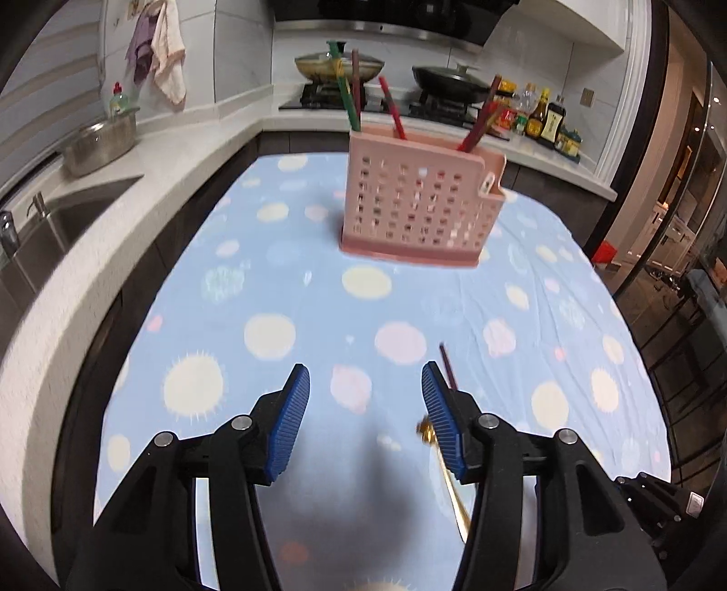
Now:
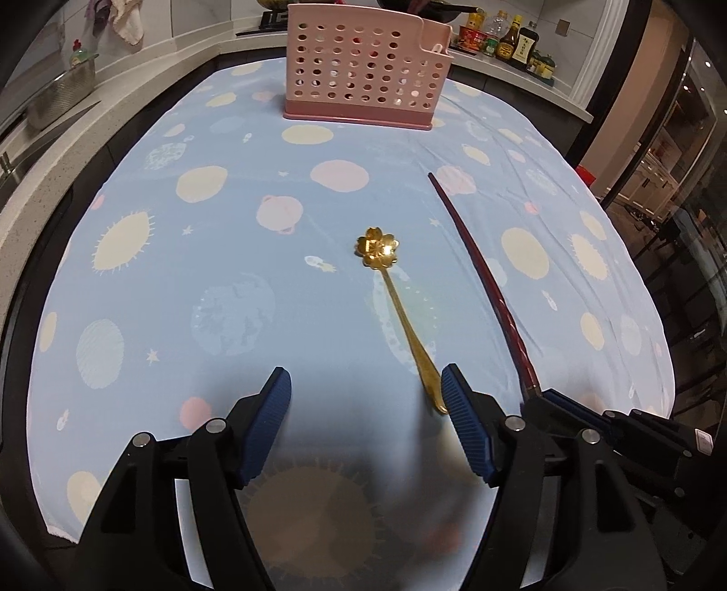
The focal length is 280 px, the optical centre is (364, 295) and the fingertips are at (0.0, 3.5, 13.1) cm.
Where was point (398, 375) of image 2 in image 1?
[442, 522]
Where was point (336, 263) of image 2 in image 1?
[401, 442]
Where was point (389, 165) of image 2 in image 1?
[443, 326]
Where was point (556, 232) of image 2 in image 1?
[579, 374]
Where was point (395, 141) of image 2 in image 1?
[447, 292]
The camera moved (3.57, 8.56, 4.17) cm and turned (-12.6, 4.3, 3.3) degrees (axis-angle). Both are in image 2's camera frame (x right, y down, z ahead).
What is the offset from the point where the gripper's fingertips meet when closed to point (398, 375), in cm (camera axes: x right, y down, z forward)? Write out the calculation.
Same point in image 1: (442, 522)
Lens distortion: too large to triangulate
Estimated depth ≈ 14.1 cm
Right of the camera ≈ 1.8 cm
Down from the camera ≈ 4.2 cm
From the fingertips = (right, down, depth) - fingertips = (1.8, 4.2, 14.1) - (0.0, 3.5, 13.1) = (1.8, 0.7, 1.0) cm
Between the fingers? maybe
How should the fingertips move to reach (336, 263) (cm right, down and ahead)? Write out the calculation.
Same point in image 1: (401, 442)
Lens distortion: too large to triangulate
Estimated depth ≈ 17.1 cm
Right of the camera = (x - centre x) * depth / focal length = (336 - 364) * 17.1 / 280 = -1.7 cm
Down from the camera = (y - centre y) * depth / focal length = (263 - 295) * 17.1 / 280 = -2.0 cm
From the fingertips = (right, down, depth) - fingertips = (-1.7, -2.0, 17.1) - (0.0, 3.5, 13.1) = (-1.7, -5.5, 4.0) cm
Between the fingers? no
